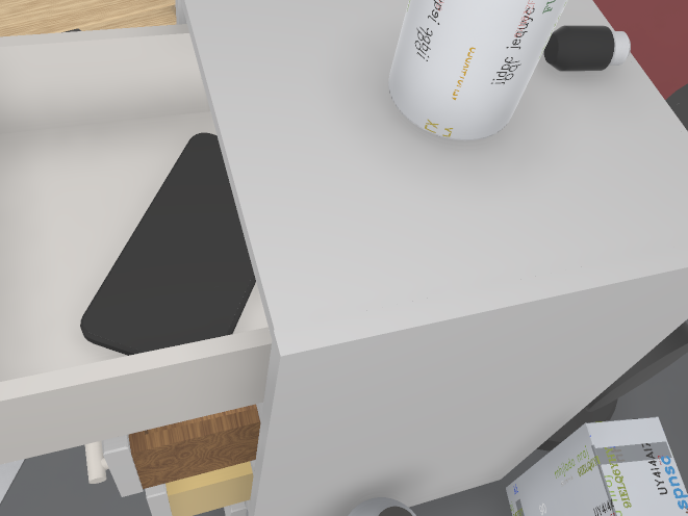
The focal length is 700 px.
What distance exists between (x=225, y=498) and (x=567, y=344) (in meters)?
0.267

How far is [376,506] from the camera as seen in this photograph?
1.710 feet

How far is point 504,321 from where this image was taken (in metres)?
0.309

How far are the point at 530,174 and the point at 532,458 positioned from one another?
1.391ft

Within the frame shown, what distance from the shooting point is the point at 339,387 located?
0.316 meters

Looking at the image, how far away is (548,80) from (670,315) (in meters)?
0.145

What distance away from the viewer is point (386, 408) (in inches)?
14.34

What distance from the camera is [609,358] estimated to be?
0.414 metres

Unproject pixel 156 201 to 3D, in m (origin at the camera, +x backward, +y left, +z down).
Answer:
(-0.401, 0.107, -0.032)

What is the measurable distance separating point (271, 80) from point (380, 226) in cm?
9.9

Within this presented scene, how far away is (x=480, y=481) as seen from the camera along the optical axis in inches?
25.09

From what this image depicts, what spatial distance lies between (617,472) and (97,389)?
0.372m

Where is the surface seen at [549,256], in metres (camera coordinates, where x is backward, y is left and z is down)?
(-0.313, -0.092, -0.001)

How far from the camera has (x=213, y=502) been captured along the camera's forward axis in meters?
0.495

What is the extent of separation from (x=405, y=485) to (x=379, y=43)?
342mm

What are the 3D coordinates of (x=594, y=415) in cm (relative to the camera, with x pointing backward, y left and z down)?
(-67.5, -24.2, 15.2)

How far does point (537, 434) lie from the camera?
21.20 inches

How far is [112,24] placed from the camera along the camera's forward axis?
208.3cm
